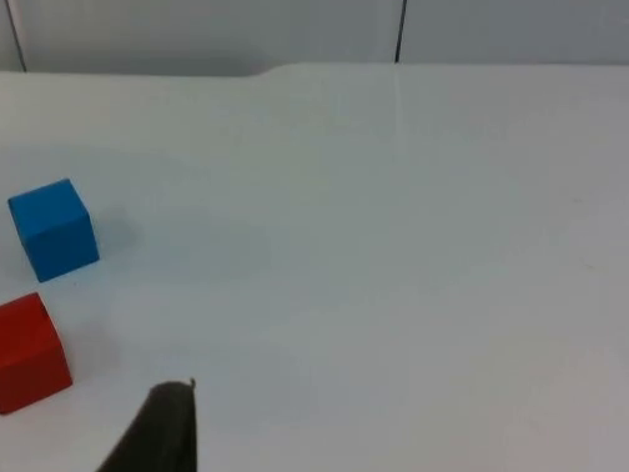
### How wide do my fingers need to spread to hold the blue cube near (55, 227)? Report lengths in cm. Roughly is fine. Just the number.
5

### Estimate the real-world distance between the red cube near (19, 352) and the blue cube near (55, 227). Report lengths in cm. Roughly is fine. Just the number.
11

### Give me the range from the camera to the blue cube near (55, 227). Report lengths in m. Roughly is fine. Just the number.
0.56

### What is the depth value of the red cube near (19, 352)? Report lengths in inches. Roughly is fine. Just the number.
19

